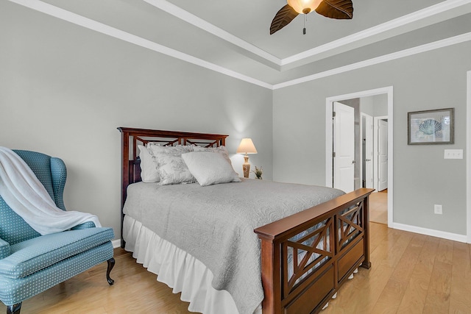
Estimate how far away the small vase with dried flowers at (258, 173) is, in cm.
409.2
